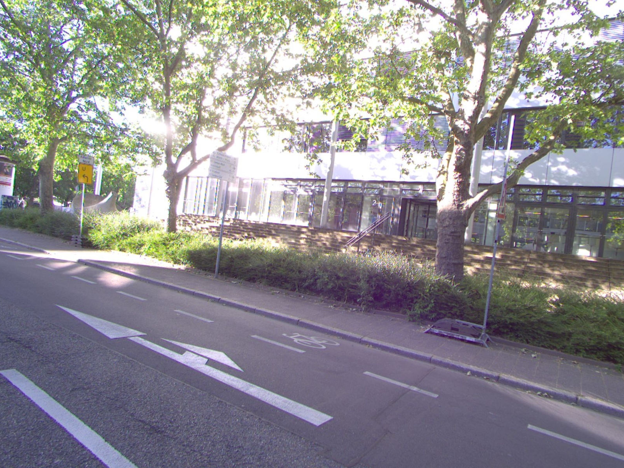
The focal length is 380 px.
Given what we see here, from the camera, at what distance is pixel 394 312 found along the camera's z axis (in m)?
8.50

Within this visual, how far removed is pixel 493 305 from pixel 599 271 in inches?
307

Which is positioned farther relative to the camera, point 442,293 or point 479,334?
point 442,293

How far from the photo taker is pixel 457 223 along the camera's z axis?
839 centimetres

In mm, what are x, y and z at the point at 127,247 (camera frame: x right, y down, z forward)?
(-6678, 489, 14328)

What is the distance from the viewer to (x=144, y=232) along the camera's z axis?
1518 cm

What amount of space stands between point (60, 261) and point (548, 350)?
1322 cm

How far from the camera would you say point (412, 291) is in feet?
27.1

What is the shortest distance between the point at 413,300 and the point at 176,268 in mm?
7857

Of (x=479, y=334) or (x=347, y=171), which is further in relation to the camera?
(x=347, y=171)

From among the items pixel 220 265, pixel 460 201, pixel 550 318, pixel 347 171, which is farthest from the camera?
pixel 347 171

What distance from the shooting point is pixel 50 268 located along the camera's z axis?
1028cm

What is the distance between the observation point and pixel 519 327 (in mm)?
7060

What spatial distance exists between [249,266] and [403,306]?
15.2 ft

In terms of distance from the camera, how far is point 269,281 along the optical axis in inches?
421

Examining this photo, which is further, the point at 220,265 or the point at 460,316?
the point at 220,265

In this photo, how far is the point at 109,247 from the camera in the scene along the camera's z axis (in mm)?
15136

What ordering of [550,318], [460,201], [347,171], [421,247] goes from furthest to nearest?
1. [347,171]
2. [421,247]
3. [460,201]
4. [550,318]

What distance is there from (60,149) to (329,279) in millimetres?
19409

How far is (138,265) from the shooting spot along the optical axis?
1252cm

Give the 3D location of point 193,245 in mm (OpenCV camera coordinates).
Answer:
(-3901, 389, 12928)

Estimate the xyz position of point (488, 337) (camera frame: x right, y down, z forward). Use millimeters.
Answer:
(3376, 1903, 7154)

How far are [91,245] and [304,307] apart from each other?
430 inches
